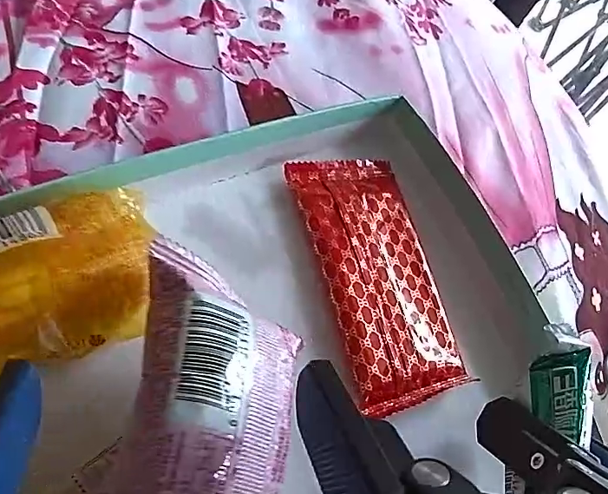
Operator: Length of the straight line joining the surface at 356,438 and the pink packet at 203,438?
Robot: They're about 4.9cm apart.
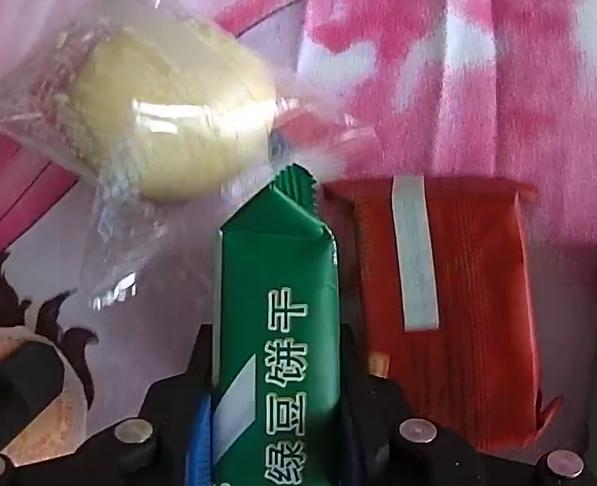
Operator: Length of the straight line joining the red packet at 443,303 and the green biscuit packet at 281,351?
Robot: They're about 3.8cm apart.
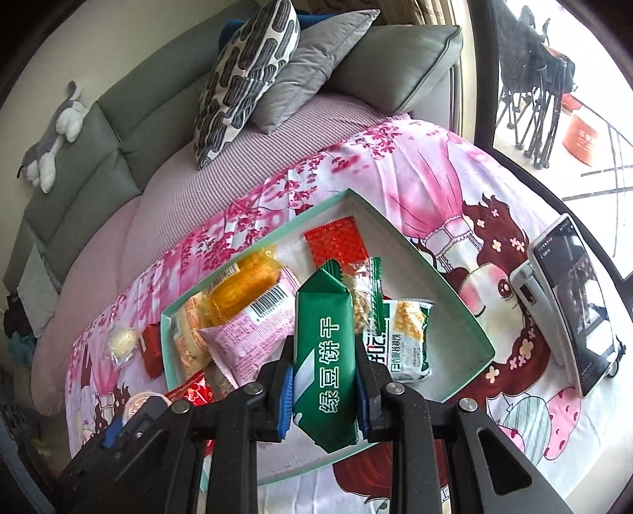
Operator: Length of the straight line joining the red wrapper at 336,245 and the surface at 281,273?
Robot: They're about 6.7cm apart.
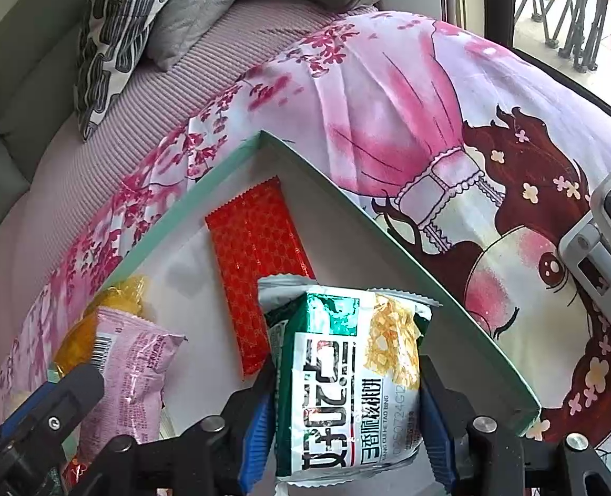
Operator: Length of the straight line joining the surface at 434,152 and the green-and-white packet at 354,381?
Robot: They're about 15.2cm apart.
